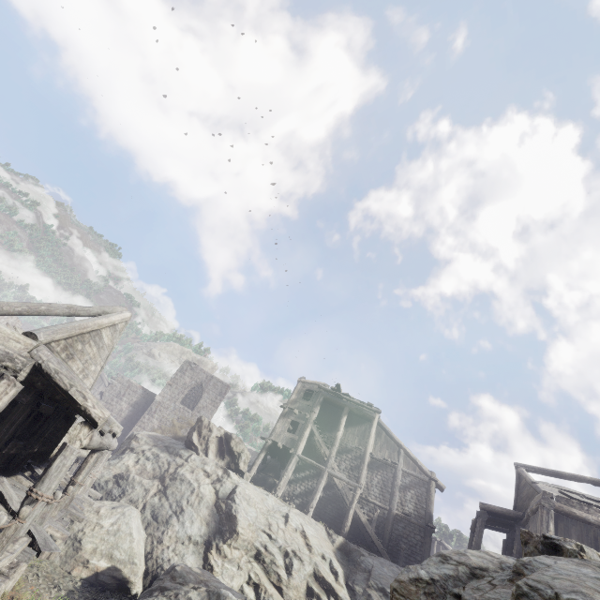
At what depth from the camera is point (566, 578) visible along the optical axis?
3449 millimetres

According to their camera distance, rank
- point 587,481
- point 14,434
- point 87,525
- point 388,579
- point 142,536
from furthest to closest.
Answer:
1. point 587,481
2. point 388,579
3. point 142,536
4. point 87,525
5. point 14,434

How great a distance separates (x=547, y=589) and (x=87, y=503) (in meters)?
16.3

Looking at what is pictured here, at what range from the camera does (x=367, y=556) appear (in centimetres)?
1636

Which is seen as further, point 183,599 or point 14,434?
point 14,434

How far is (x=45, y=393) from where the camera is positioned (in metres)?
9.00

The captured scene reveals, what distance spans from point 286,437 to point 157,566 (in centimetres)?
1131

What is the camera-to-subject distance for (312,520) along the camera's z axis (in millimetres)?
17359

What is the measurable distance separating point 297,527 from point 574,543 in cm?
1366

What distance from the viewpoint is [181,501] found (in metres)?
14.9

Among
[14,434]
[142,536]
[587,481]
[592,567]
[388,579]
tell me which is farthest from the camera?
[587,481]

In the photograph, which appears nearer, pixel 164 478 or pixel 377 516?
pixel 164 478

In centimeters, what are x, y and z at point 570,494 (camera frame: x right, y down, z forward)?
(1364, 981, 1513)

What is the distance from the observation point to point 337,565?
14734 mm

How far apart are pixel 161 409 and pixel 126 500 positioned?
53.7ft

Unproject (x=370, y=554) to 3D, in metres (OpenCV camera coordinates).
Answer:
(3.90, 14.04, 16.55)

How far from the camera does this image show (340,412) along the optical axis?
25.7 metres

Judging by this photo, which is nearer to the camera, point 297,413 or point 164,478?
point 164,478

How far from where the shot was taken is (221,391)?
33.3 meters

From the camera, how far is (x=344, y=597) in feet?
44.6

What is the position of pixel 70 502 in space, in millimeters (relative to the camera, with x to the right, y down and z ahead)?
(-7491, 6633, 9805)

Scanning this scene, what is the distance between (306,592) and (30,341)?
1543cm

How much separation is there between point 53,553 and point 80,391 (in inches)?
134
